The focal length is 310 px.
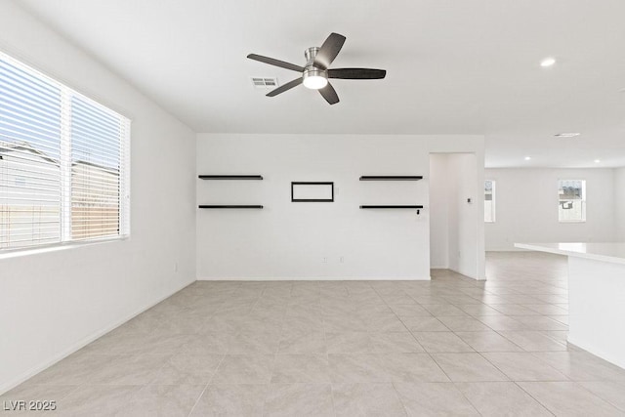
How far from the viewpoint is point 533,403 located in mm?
1971

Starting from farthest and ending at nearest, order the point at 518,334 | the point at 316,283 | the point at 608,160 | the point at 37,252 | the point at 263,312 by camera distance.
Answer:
1. the point at 608,160
2. the point at 316,283
3. the point at 263,312
4. the point at 518,334
5. the point at 37,252

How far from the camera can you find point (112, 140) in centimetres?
332

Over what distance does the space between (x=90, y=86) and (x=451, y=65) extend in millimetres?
3485

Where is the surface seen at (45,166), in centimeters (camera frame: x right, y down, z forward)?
(-213, -33, 247)

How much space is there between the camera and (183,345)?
113 inches

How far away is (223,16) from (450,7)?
1.64 metres

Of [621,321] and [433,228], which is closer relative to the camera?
[621,321]

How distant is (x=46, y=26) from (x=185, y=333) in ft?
9.50

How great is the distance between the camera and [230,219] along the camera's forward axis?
18.7 ft

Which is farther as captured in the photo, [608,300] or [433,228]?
[433,228]

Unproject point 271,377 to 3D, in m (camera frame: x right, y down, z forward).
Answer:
(-0.30, 1.25, 2.29)

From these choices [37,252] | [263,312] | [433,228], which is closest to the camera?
[37,252]

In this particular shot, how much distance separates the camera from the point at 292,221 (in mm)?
5723

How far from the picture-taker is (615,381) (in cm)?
223

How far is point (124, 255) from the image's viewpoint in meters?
3.46

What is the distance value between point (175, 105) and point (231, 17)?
7.67 feet

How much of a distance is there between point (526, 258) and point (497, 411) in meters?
8.30

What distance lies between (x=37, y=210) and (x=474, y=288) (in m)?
5.63

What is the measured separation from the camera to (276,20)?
234 cm

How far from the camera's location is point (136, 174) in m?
3.73

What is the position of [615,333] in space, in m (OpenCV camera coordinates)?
(2.43, 1.00, 2.48)

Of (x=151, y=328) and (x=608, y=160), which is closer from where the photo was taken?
(x=151, y=328)
